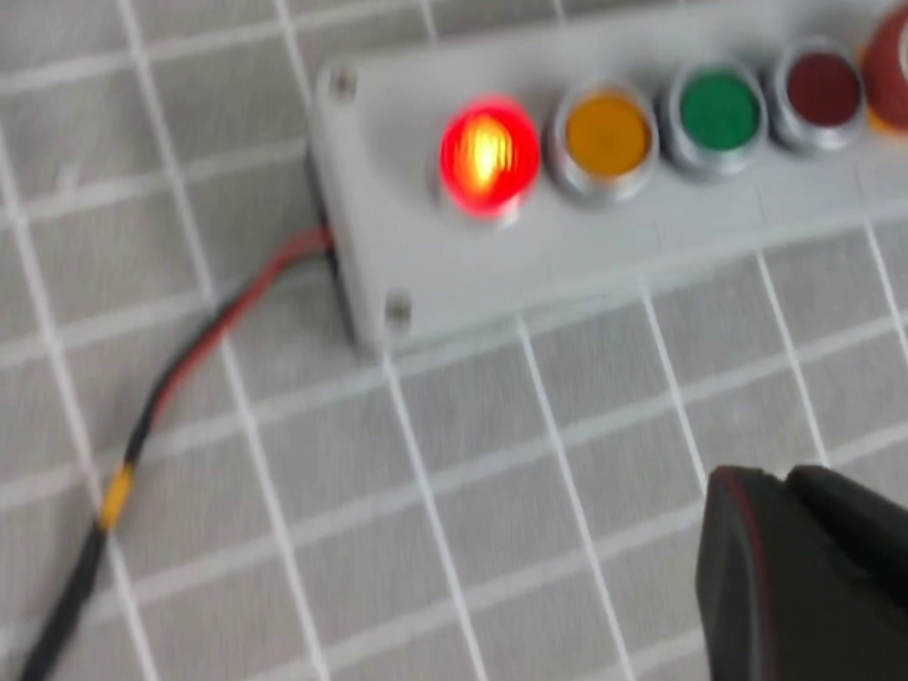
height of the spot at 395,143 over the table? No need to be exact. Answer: around 7 centimetres
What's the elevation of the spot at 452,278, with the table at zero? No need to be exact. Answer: around 7 centimetres
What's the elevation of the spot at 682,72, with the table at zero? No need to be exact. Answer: around 8 centimetres
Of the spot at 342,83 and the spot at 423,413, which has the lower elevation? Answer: the spot at 423,413
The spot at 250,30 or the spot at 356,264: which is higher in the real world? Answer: the spot at 356,264
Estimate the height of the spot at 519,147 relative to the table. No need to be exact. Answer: around 8 centimetres
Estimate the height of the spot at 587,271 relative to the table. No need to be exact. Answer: around 7 centimetres
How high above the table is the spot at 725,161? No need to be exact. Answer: around 8 centimetres
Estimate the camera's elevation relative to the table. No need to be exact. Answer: around 28 centimetres
